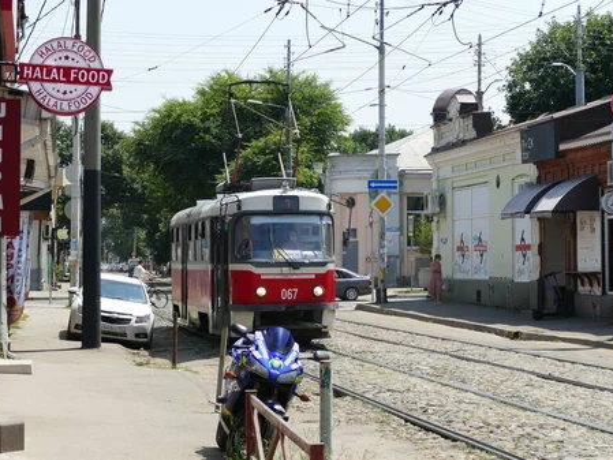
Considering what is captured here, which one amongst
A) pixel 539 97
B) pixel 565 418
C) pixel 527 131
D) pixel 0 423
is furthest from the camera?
pixel 539 97

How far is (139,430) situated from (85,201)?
9.16m

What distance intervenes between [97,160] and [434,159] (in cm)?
2441

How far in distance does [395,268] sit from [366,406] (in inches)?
1860

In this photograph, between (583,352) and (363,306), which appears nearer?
(583,352)

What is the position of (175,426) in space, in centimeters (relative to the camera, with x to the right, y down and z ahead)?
(-141, 211, 1294)

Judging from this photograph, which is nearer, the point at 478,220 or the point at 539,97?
the point at 478,220

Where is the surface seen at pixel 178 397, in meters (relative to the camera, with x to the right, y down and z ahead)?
(-1.66, 2.17, 15.58)

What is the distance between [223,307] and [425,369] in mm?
4807

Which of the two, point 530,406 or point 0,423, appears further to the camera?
point 530,406

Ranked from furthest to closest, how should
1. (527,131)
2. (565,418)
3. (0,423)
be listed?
(527,131) > (565,418) > (0,423)

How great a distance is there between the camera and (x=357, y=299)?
164 ft

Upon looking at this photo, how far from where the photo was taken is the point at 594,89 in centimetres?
5991

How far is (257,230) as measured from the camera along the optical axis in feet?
71.5

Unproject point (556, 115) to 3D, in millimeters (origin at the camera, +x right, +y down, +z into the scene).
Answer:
(7472, -3431, 35766)

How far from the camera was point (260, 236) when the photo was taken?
21793 mm

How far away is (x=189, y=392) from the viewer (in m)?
16.2

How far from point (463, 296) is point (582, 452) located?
30.5 meters

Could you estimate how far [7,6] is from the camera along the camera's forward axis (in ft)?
48.5

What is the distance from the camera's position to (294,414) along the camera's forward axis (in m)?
14.4

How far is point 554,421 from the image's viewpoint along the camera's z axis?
12744 millimetres

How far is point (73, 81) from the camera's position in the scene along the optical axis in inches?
514

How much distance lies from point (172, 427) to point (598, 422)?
452cm
